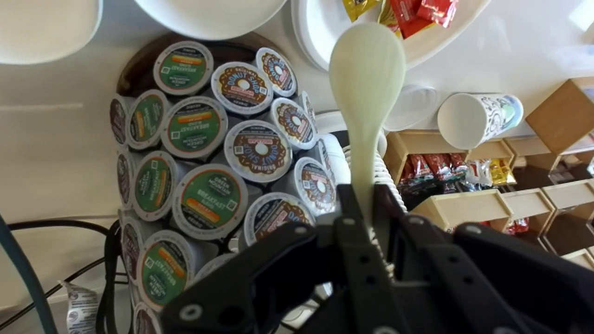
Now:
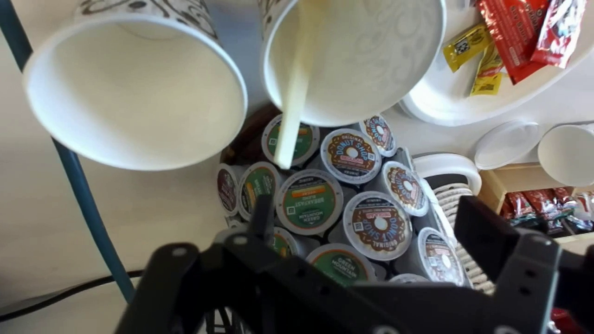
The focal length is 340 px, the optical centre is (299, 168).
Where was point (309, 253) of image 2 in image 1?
[187, 173]
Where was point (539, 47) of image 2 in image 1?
[424, 4]
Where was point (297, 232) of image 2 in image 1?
[178, 155]
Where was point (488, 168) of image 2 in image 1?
[393, 130]
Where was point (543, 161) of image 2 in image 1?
[441, 128]
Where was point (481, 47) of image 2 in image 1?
[377, 0]
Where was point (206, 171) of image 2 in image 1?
[102, 107]
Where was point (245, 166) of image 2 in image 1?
[137, 95]
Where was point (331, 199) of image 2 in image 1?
[216, 124]
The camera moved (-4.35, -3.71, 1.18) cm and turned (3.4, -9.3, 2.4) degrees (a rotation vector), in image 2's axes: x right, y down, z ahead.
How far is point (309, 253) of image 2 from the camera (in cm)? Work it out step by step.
Match in image 1: (187, 173)
Lens distortion: small
Corrected for the turn = (187, 173) rotated by (-3.4, 9.3, -2.4) degrees = (246, 196)
Shift in x = 246 - 309 = -63 px
Pixels from centre = 246 - 299 = -53 px
Depth = (focal length * move right - pixels from centre * move ahead) / shift = (340 * (-4.35) - (-53) * 1.18) / (-63) = (-1479 - (-62.54)) / (-63) = -1416.46 / (-63) = 22.5 cm
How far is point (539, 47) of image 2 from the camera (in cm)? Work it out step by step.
Match in image 1: (424, 4)
Lens distortion: small
Corrected for the turn = (424, 4) rotated by (-3.4, 9.3, -2.4) degrees = (479, 11)
Shift in x = 479 - 539 = -60 px
Pixels from centre = 479 - 299 = 180 px
Depth = (focal length * move right - pixels from centre * move ahead) / shift = (340 * (-4.35) - 180 * 1.18) / (-60) = (-1479 - 212.4) / (-60) = -1691.4 / (-60) = 28.2 cm
